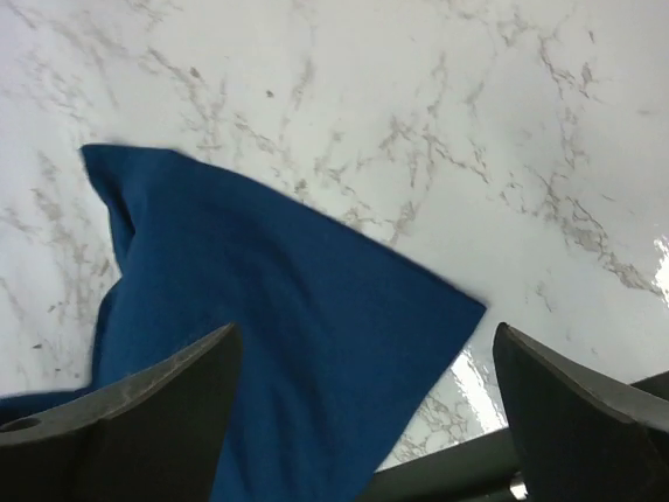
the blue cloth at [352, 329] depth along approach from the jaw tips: 4.4 in.
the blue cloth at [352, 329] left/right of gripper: Left.
